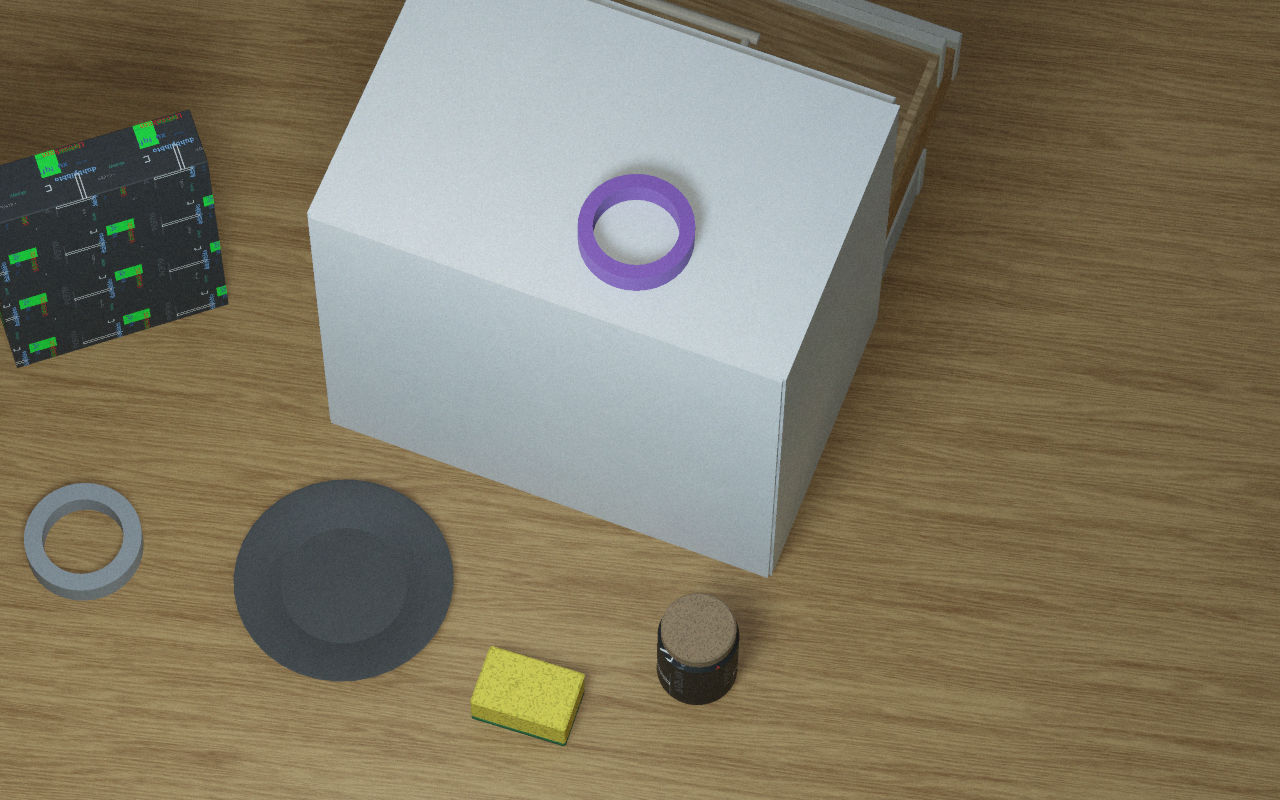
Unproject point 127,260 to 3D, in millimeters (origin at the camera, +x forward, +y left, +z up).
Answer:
(4852, 476, 130)

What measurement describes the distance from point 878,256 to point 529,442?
0.37 metres

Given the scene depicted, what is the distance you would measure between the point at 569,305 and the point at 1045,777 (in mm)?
665

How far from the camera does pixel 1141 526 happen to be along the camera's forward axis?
490.6 centimetres

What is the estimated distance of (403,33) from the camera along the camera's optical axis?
4.64 meters

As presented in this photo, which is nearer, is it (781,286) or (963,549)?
(781,286)

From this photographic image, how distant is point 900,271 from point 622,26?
50.1 cm

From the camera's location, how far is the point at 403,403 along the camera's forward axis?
15.888 feet

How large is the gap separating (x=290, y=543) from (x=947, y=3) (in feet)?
2.82

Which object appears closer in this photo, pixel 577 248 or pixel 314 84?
pixel 577 248

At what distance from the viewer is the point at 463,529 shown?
490.0 cm

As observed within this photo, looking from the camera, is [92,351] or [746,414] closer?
[746,414]

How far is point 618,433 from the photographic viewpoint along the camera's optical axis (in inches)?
185.83

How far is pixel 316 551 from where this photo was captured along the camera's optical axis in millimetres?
4885

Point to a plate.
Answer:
[343,580]

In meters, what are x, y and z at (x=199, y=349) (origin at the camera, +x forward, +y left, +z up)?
(4.979, 0.420, 0.048)

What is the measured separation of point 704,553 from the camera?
4886 millimetres

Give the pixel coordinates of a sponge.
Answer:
[527, 696]

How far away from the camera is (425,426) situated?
4870mm
